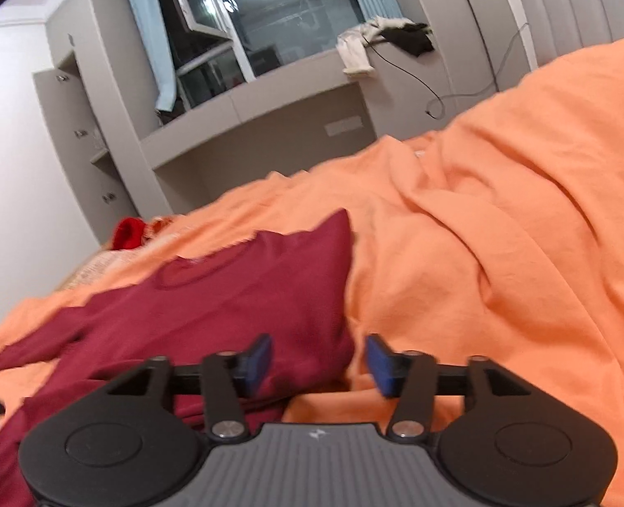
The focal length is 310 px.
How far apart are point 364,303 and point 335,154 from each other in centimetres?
208.0

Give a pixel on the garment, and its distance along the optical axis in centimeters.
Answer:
(335,231), 27.0 centimeters

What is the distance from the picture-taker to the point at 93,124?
71.48 inches

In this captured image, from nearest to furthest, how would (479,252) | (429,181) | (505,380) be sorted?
(505,380), (479,252), (429,181)

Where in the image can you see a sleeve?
(42, 347)

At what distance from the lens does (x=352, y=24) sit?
73.26 inches

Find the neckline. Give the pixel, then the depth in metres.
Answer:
(191, 275), 0.366 metres

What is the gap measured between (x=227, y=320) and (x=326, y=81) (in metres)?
1.531

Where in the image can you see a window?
(281, 25)

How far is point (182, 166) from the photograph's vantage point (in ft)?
6.860

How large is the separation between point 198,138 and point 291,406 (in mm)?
1819

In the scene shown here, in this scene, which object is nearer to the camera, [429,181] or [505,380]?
[505,380]

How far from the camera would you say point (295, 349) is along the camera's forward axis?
18.1 centimetres

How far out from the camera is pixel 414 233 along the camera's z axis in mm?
209

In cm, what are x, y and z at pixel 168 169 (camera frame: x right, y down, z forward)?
(-100.7, -59.8, 193.5)

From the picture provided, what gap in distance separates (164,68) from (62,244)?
141.3 cm

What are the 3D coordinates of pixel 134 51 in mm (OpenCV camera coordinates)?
(-1333, -1527, 1639)

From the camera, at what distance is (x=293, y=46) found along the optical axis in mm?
1982

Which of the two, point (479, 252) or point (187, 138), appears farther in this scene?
point (187, 138)

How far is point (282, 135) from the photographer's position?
210.9 cm

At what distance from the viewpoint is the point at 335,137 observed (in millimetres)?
2068
